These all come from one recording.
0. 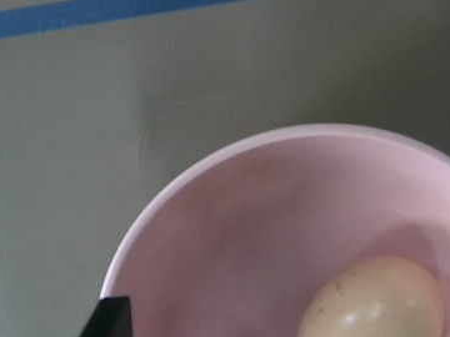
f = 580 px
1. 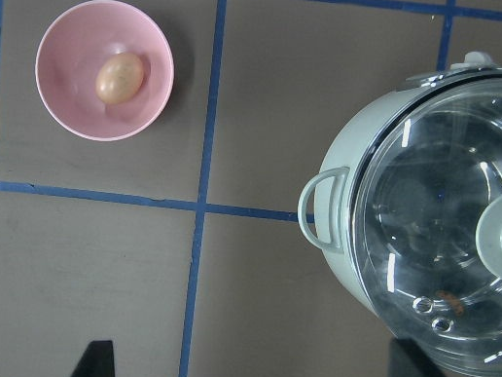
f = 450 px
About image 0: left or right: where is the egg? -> Right
